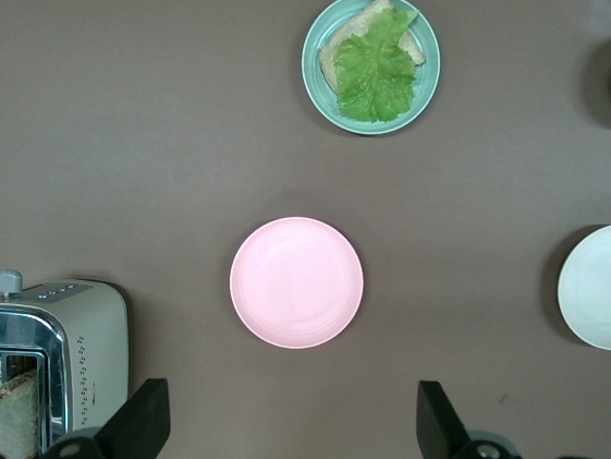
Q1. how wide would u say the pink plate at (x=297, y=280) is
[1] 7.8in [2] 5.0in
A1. 1

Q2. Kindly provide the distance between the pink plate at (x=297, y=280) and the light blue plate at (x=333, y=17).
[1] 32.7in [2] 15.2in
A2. 2

